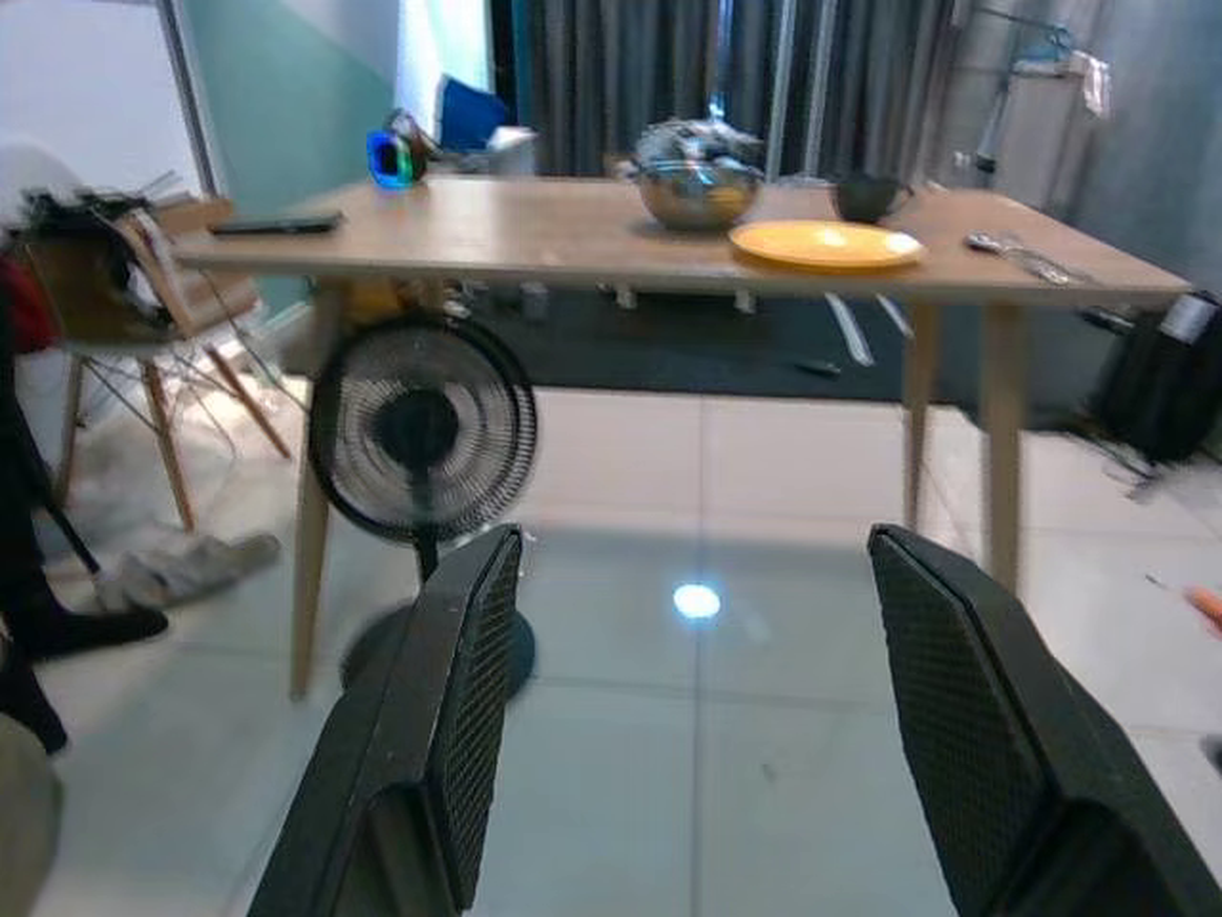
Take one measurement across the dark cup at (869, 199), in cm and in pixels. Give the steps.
Real size ≈ 9.7 cm
Edge pixels: (833, 199), (907, 199)
Apparent size = 907 − 833 = 74 px
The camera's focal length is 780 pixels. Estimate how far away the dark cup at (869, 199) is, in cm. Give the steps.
Depth = focal length × real size / apparent size = 780 × 9.7 / 74 = 102.2 cm
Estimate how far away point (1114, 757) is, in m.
0.067
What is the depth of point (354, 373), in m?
0.999
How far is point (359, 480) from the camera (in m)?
1.013
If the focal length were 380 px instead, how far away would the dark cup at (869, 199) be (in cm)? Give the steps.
Depth = focal length × real size / apparent size = 380 × 9.7 / 74 = 49.8 cm
